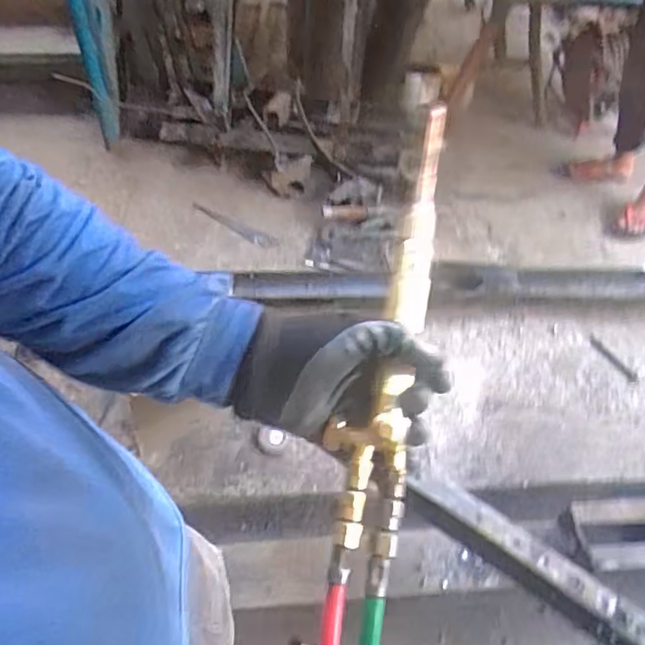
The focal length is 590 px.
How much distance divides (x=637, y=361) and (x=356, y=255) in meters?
0.875

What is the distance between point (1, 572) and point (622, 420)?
159.4 cm

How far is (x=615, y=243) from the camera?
2.064 m

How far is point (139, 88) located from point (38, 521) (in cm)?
239.5

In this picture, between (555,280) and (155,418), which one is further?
(555,280)

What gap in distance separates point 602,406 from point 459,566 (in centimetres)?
63.6

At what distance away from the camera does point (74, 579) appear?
0.291 m

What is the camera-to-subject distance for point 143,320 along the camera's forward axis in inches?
15.10

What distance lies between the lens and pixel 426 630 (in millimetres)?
1322

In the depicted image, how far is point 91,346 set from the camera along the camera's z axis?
38.6 centimetres

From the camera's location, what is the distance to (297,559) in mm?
1245

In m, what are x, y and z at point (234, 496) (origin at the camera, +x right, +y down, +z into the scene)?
(-0.205, 0.407, 1.374)

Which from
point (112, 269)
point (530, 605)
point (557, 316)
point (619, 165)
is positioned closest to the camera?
point (112, 269)

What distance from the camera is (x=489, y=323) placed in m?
1.700

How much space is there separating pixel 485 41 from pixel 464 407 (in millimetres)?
1418

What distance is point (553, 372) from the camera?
1.651 metres

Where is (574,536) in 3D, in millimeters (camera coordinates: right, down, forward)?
(533, 453, 1246)

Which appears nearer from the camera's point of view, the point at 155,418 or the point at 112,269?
the point at 112,269

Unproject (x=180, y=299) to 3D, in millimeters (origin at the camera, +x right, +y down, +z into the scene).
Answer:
(-94, -15, 389)

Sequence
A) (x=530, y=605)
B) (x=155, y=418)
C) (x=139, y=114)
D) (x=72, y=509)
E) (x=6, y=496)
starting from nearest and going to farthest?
(x=6, y=496)
(x=72, y=509)
(x=530, y=605)
(x=155, y=418)
(x=139, y=114)

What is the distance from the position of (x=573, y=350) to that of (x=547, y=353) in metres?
0.076

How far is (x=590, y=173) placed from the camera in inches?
88.35

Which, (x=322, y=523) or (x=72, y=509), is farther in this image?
(x=322, y=523)
